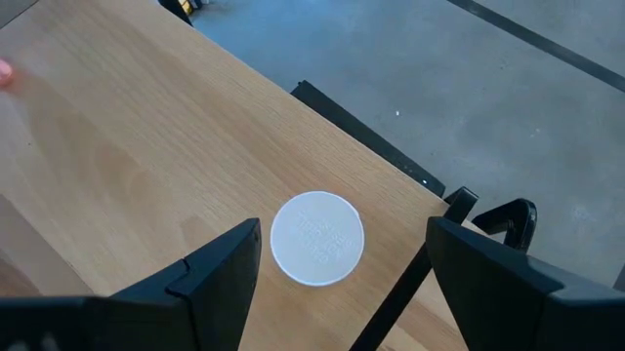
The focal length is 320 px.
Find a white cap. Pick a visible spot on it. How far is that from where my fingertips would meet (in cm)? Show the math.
Where the fingertips would meet: at (349, 229), depth ≈ 10.9 cm
White cap: at (316, 239), depth ≈ 14.9 cm
Forward = object depth − fingertip depth = 14.9 − 10.9 = 4.0 cm
Right of the fingertips ≈ -1.1 cm
Down from the fingertips ≈ 1.2 cm
Total distance = √(forward² + right² + down²) = √(4.0² + (-1.1)² + 1.2²) = 4.3 cm
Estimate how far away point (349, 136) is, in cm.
24.0
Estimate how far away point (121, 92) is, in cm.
25.7
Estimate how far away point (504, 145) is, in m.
1.32
